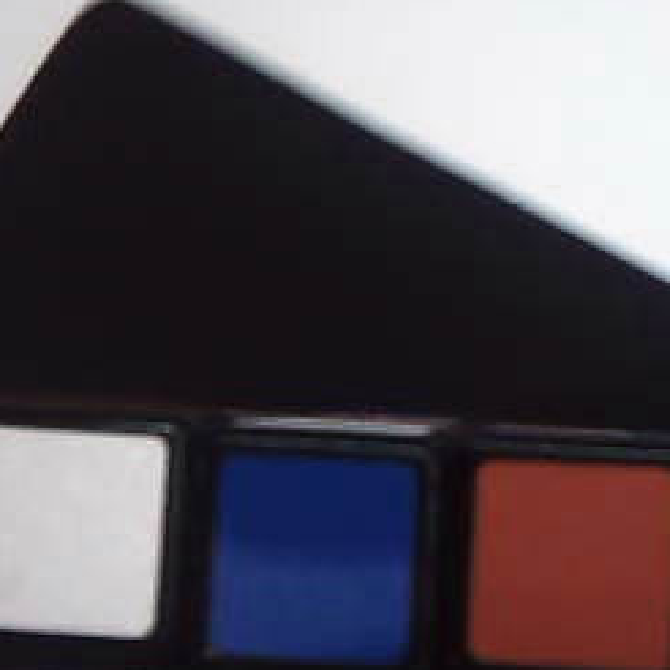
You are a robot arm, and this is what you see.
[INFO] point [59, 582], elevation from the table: 22.3 centimetres
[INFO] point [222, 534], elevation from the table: 22.1 centimetres
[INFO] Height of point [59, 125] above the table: 0.0 centimetres
